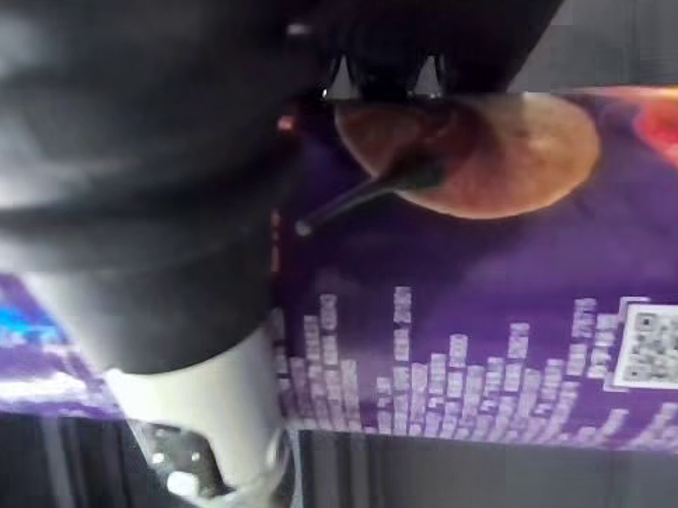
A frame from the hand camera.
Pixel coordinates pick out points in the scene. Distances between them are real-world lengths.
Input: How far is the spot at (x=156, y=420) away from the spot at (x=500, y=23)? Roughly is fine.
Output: Looks like 88 mm.
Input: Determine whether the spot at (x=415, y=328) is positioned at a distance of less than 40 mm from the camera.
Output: no
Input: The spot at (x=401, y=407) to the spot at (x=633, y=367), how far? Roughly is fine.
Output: The distance is about 41 mm.
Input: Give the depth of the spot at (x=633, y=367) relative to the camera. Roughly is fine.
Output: The camera is 77 mm from the spot at (x=633, y=367).
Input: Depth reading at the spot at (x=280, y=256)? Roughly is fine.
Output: Its depth is about 78 mm.
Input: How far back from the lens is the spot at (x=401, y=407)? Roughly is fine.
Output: Looks like 84 mm.
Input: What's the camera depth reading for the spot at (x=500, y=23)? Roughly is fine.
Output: Close to 74 mm.
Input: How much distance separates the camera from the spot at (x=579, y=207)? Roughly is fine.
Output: 76 mm.
